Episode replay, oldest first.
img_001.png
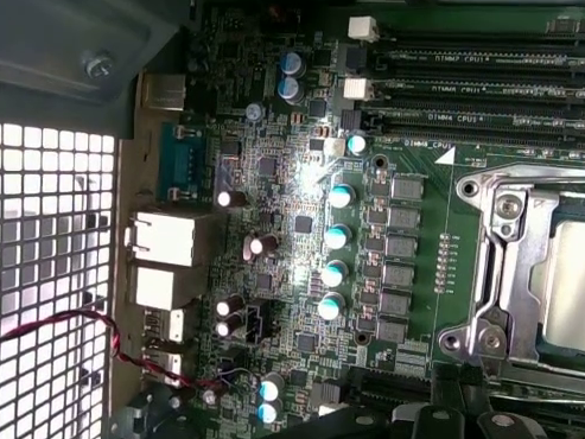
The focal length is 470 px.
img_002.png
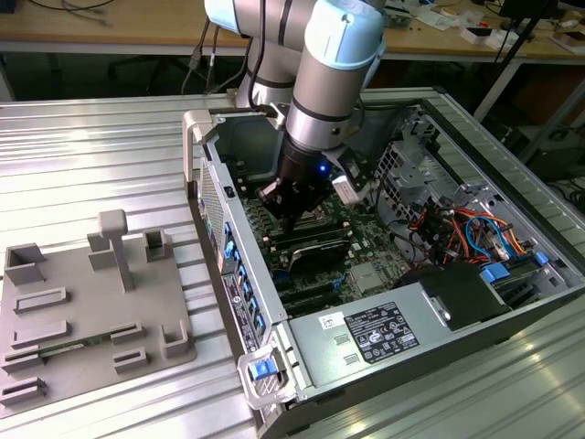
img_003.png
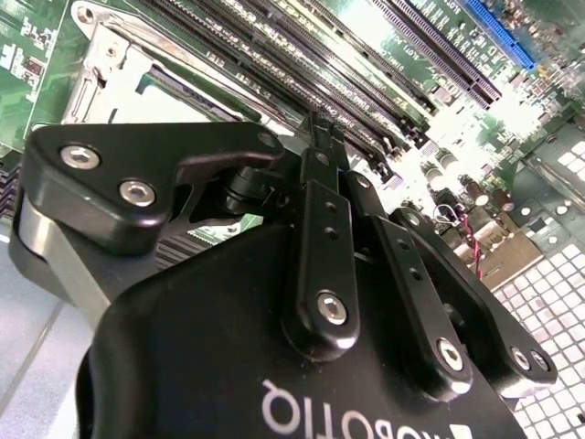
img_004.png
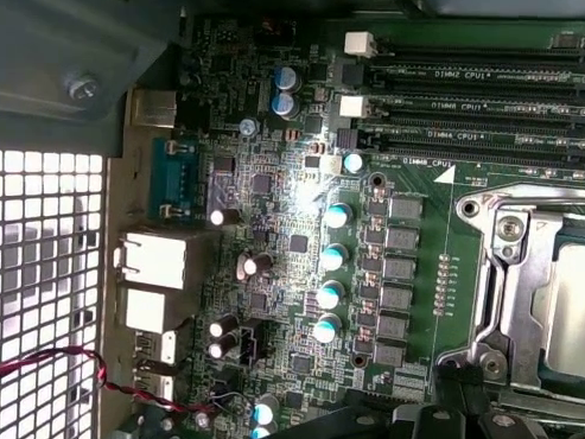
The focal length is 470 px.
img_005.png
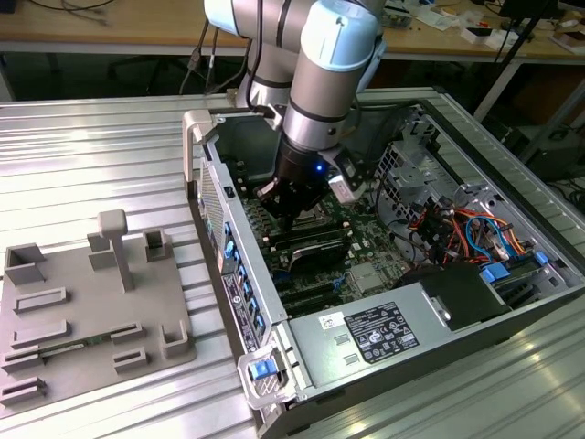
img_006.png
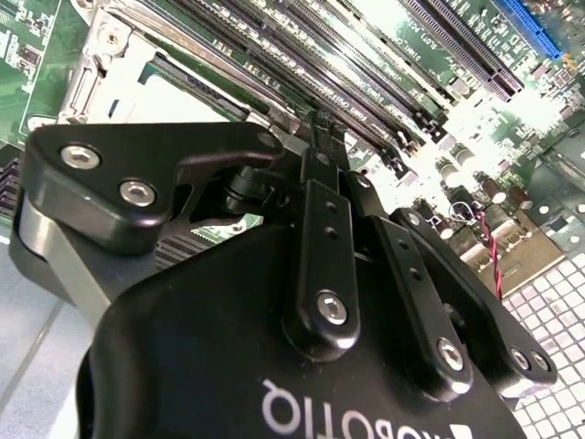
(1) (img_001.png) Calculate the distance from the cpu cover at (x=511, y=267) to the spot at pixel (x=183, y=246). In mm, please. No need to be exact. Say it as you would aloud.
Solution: One hundred eleven millimetres.
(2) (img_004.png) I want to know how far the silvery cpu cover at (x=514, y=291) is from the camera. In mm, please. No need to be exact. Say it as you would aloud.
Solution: One hundred fifty millimetres.
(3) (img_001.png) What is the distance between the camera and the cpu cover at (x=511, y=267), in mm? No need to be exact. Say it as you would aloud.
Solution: One hundred fifty-five millimetres.
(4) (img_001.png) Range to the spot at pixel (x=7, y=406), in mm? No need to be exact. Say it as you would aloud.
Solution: One hundred twenty-nine millimetres.
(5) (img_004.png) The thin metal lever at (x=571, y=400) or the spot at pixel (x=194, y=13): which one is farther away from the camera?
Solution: The spot at pixel (x=194, y=13).
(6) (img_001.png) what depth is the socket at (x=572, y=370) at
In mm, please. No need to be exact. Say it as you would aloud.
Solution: One hundred fifty-two millimetres.
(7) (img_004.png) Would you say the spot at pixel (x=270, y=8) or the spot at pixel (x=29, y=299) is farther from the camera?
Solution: The spot at pixel (x=270, y=8).
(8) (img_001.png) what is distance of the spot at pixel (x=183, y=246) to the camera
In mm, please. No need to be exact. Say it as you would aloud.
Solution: One hundred sixty-three millimetres.
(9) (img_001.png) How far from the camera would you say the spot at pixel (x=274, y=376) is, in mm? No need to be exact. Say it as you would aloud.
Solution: One hundred eighty-seven millimetres.
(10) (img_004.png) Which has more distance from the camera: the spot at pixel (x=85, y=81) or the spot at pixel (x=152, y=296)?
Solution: The spot at pixel (x=152, y=296).
